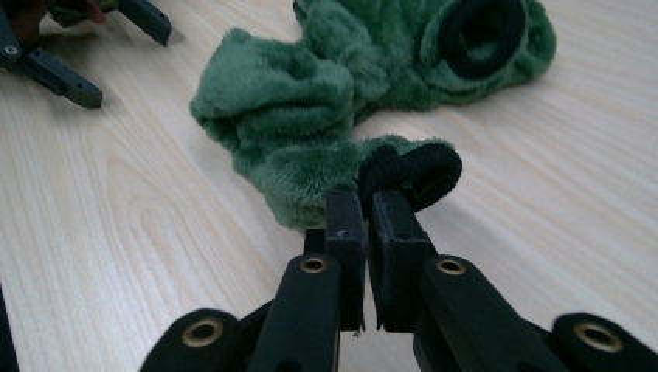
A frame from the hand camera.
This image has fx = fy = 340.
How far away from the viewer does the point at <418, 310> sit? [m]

0.074

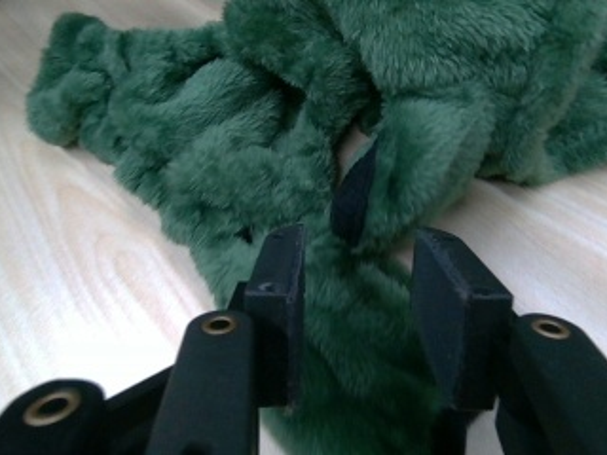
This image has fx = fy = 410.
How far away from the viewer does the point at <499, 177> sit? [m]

0.154

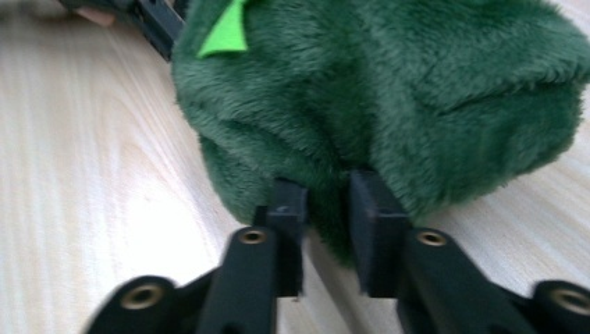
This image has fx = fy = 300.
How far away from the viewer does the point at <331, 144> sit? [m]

0.085

